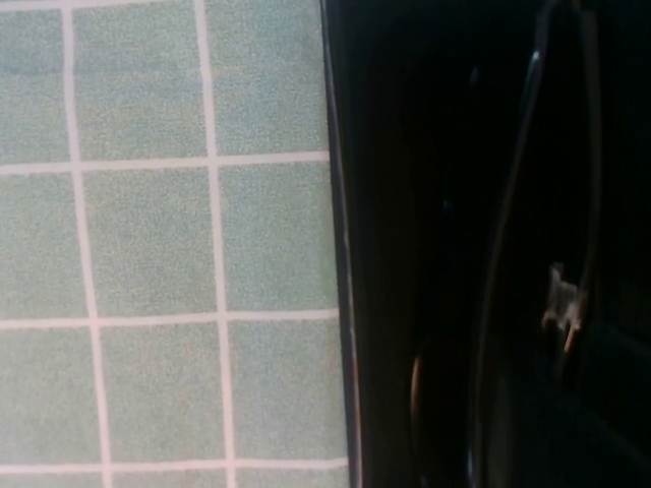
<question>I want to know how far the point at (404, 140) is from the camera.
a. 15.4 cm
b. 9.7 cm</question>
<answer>a</answer>
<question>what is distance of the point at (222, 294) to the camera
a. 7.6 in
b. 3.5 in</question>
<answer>a</answer>
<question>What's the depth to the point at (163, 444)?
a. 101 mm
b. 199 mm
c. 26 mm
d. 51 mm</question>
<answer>b</answer>
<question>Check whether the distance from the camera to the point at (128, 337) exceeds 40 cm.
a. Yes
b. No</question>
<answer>b</answer>
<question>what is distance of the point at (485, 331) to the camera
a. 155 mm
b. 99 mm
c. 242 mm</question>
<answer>a</answer>
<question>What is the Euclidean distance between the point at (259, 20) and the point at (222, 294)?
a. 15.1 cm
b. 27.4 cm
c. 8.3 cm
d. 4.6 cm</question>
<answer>c</answer>
